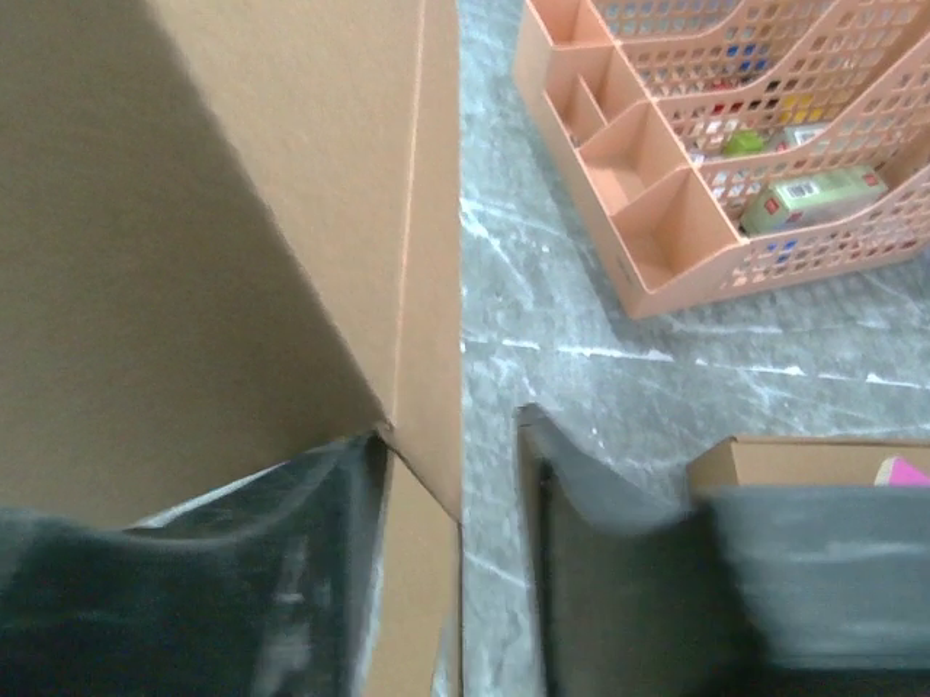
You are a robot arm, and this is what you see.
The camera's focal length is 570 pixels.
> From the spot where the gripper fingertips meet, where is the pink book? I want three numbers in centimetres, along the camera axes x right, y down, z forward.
(25.1, 5.9, 18.4)
